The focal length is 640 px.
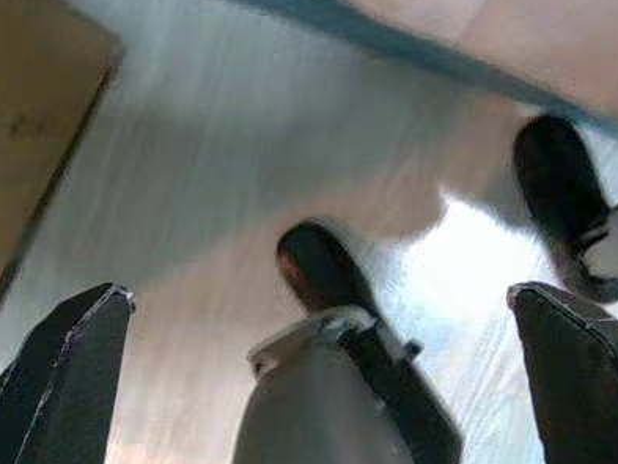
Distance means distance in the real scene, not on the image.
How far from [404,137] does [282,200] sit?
5.04 inches

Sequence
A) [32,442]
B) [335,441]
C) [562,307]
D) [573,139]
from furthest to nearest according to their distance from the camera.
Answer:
[573,139], [335,441], [562,307], [32,442]

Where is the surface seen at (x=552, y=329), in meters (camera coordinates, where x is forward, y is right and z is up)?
(0.101, 0.038, -0.015)

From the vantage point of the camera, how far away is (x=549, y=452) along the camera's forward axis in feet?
0.336

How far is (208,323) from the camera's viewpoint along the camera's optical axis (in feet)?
2.052

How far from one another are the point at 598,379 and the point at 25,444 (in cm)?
7.1

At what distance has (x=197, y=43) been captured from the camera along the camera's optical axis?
0.574m

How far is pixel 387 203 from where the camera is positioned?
611 millimetres

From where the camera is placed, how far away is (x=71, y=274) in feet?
1.984

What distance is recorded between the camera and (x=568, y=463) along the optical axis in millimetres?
94

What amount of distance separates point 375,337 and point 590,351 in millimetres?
300

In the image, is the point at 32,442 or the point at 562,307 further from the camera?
the point at 562,307

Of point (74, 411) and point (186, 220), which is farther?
point (186, 220)

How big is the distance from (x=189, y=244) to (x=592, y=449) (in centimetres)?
54.8

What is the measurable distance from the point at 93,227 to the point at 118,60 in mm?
157

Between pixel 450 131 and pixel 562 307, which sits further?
pixel 450 131

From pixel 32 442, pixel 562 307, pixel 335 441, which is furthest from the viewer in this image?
pixel 335 441

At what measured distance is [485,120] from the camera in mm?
591

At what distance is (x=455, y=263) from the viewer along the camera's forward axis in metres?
0.624

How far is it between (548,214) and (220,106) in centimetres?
30.1

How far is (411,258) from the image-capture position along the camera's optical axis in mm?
619

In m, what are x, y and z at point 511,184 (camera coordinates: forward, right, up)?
(0.609, 0.189, 0.044)

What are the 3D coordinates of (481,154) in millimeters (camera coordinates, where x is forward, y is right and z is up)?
(601, 159, 71)
